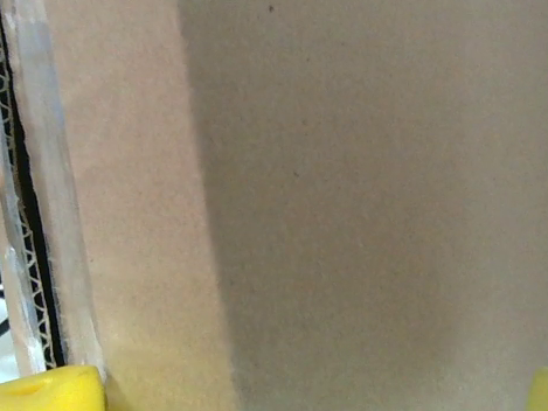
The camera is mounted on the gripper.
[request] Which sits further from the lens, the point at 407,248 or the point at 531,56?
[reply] point at 531,56
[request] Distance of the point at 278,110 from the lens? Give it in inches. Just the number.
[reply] 3.2
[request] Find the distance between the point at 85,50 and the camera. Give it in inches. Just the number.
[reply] 3.5
